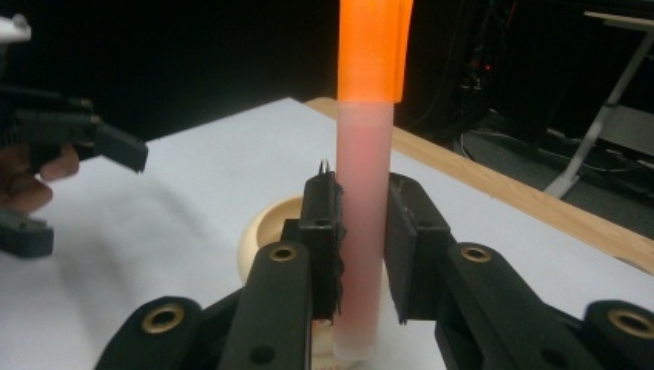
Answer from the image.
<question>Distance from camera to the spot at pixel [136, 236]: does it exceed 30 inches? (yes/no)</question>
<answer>no</answer>
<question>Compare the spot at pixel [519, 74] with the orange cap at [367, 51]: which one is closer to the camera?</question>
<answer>Closer: the orange cap at [367, 51]</answer>
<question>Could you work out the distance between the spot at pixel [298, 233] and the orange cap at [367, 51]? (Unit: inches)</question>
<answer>Close to 1.8 inches.</answer>
